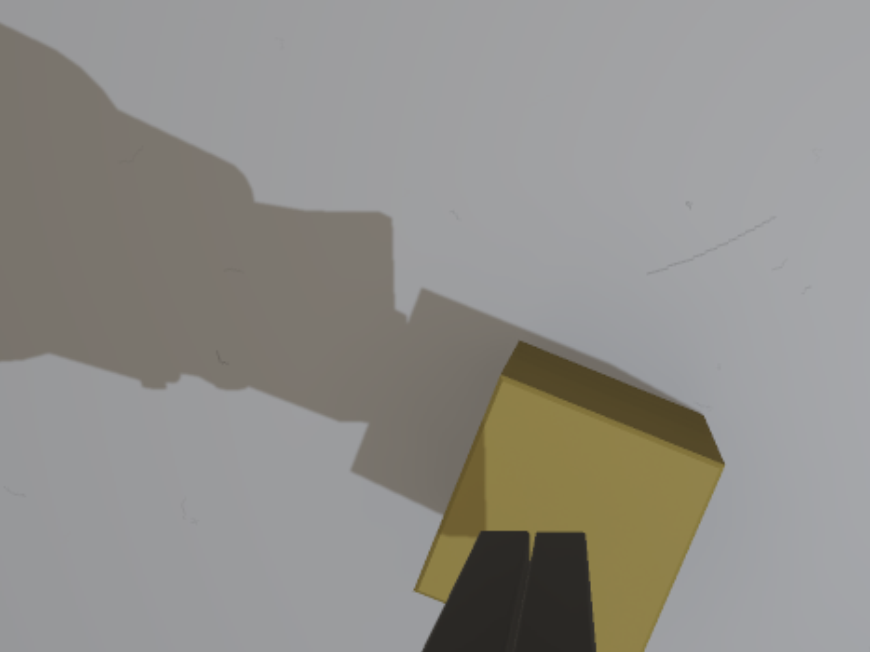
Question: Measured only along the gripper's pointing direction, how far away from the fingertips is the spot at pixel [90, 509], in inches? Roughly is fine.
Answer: 3 inches

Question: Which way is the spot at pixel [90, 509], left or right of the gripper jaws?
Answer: left

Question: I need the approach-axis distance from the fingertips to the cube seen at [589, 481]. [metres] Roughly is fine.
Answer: 0.04 metres

